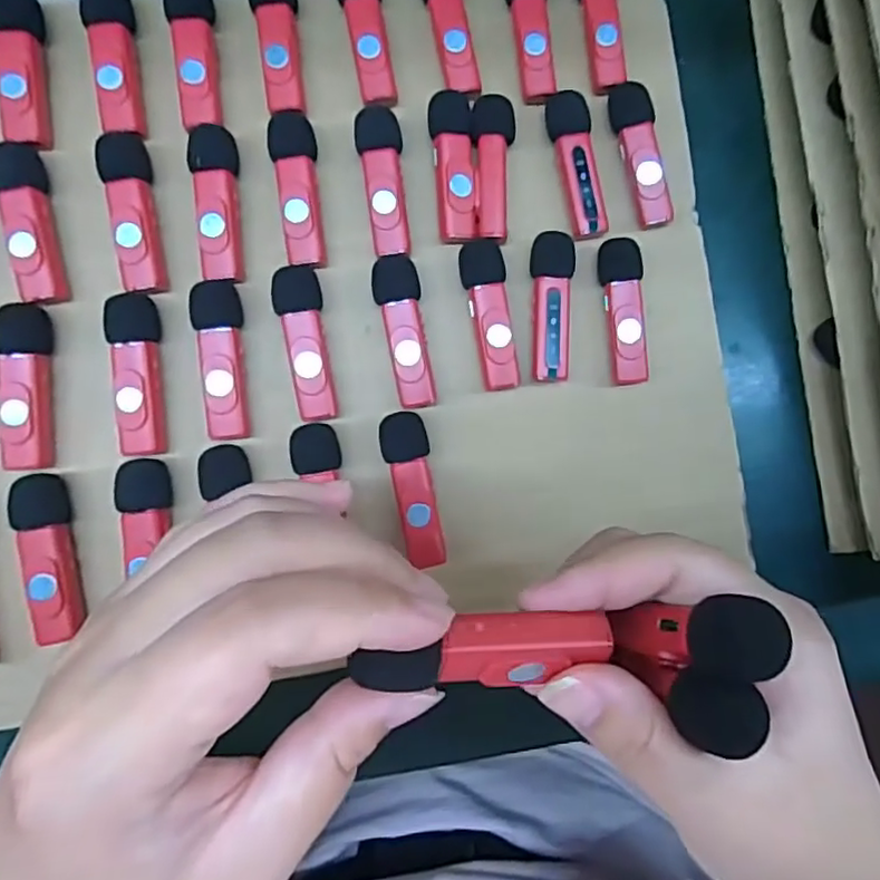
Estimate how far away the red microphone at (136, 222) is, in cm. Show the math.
Opposite edges: (117, 132), (150, 292)
Actual size across the view ≈ 6.7 cm
Size in the image = √((150 - 117)² + (292 - 132)²) = 163 px
Focal length ≈ 670 px
Depth = focal length · actual size / size in the image = 670 · 6.7 / 163 = 27.5 cm
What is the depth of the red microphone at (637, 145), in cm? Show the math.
Opposite edges: (625, 82), (652, 227)
Actual size across the view ≈ 6.7 cm
Size in the image = √((652 - 625)² + (227 - 82)²) = 147 px
Depth = focal length · actual size / size in the image = 670 · 6.7 / 147 = 30.5 cm
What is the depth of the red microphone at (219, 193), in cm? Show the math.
Opposite edges: (210, 124), (217, 279)
Actual size across the view ≈ 6.5 cm
Size in the image = √((217 - 210)² + (279 - 124)²) = 155 px
Depth = focal length · actual size / size in the image = 670 · 6.5 / 155 = 28.1 cm
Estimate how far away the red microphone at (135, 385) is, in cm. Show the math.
Opposite edges: (128, 292), (148, 456)
Actual size across the view ≈ 6.6 cm
Size in the image = √((148 - 128)² + (456 - 292)²) = 165 px
Depth = focal length · actual size / size in the image = 670 · 6.6 / 165 = 26.8 cm
